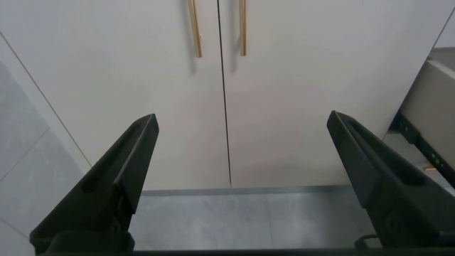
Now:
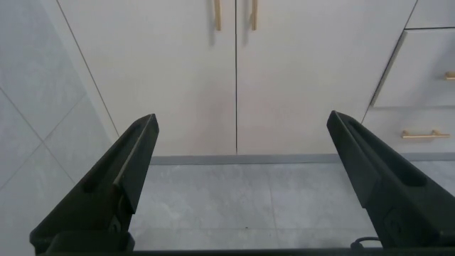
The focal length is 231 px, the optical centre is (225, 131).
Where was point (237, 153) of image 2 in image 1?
[231, 185]
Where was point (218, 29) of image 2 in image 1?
[199, 56]
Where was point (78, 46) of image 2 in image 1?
[29, 79]
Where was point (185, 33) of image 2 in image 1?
[157, 61]
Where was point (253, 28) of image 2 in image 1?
[242, 54]
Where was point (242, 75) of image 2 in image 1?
[232, 105]
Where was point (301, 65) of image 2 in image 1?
[303, 93]
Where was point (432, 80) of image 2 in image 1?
out of view
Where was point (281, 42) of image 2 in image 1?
[278, 68]
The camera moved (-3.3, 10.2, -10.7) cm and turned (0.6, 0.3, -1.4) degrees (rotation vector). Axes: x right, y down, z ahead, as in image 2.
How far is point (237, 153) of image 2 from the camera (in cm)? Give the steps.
Match in image 1: (231, 185)
Lens distortion: small
Corrected for the turn = (231, 185) rotated by (-0.6, -0.3, 1.4) degrees = (228, 188)
Parallax in y = 188 - 153 = 35 px
Pixels from centre = 188 - 131 = 57 px
Depth = (focal length * move down - pixels from centre * move ahead) / parallax = (231 * 10.2 - 57 * (-10.7)) / 35 = (2356.2 - (-609.9)) / 35 = 2966.1 / 35 = 84.7 cm
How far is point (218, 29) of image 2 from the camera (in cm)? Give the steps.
Match in image 1: (199, 56)
Lens distortion: small
Corrected for the turn = (199, 56) rotated by (-0.6, -0.3, 1.4) degrees = (200, 58)
Parallax in y = 58 - 29 = 29 px
Pixels from centre = 58 - 131 = -73 px
Depth = (focal length * move down - pixels from centre * move ahead) / parallax = (231 * 10.2 - (-73) * (-10.7)) / 29 = (2356.2 - 781.1) / 29 = 1575.1 / 29 = 54.3 cm
